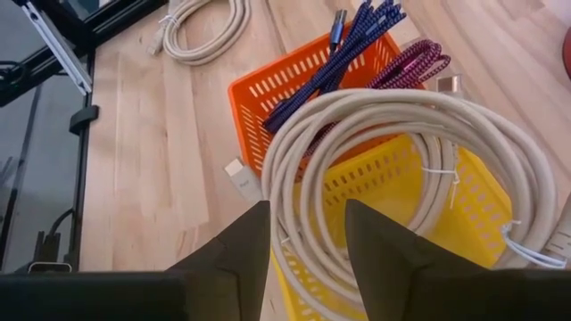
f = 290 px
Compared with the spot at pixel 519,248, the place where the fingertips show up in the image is higher.
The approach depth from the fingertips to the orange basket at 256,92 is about 20 cm.
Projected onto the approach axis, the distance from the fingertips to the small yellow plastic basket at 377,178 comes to 12 cm.
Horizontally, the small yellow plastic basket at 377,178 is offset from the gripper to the right.
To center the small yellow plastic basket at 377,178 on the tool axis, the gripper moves 7 cm right and 4 cm down.
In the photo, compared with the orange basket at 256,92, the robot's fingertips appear lower.
